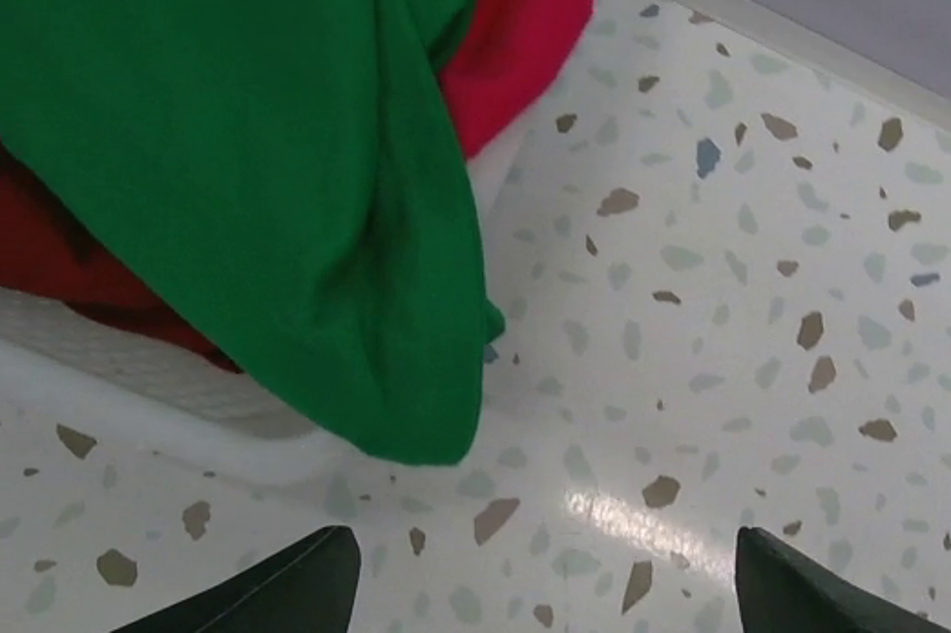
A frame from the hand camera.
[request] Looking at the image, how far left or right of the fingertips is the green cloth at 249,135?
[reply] left by 0.094 m
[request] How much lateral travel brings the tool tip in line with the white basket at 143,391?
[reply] left by 0.135 m
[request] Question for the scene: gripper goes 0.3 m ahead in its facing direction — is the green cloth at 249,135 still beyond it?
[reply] no
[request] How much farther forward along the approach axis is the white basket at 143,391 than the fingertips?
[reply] 0.082 m
